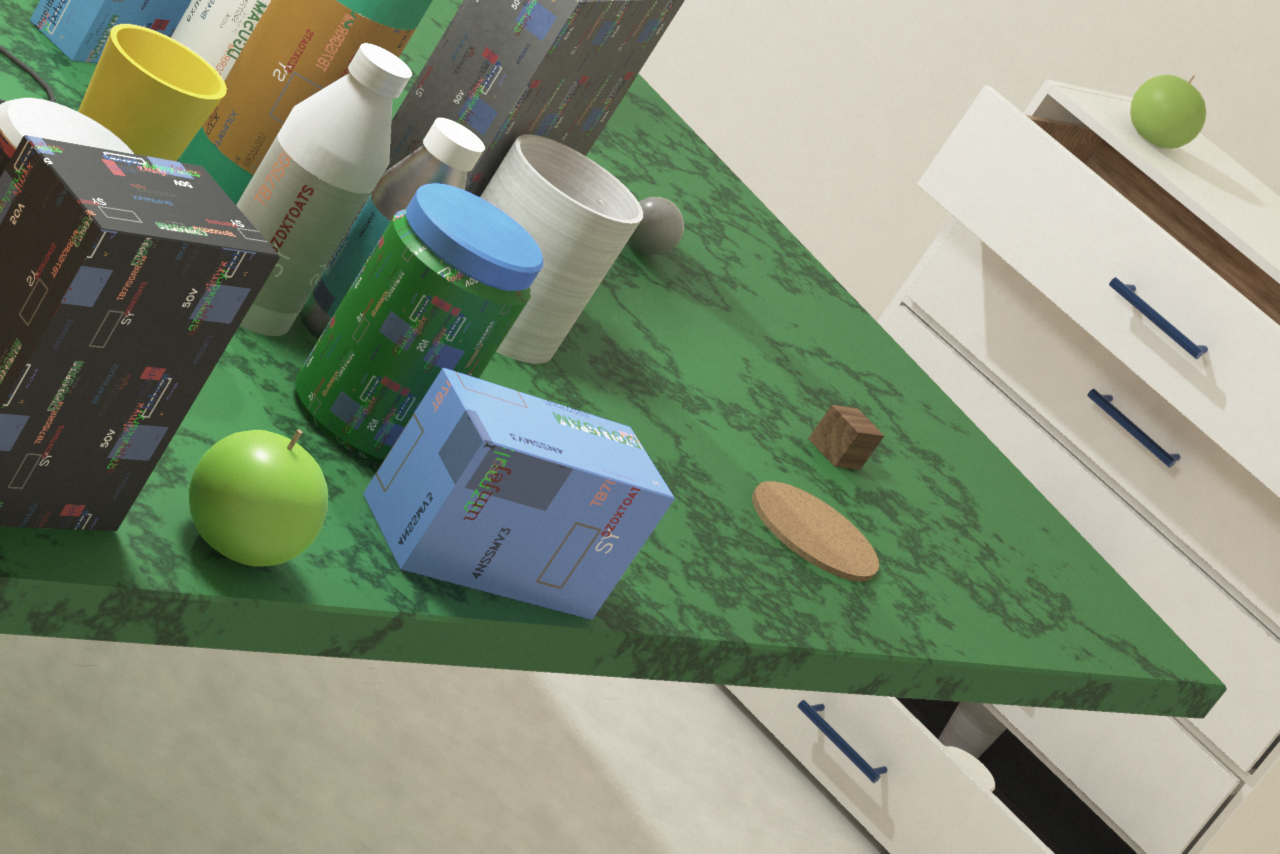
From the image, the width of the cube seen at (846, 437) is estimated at 0.04 metres.
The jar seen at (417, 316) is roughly 0.08 metres across.
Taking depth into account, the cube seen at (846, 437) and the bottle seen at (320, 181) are 0.47 metres apart.
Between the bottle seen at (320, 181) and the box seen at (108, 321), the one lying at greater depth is the bottle.
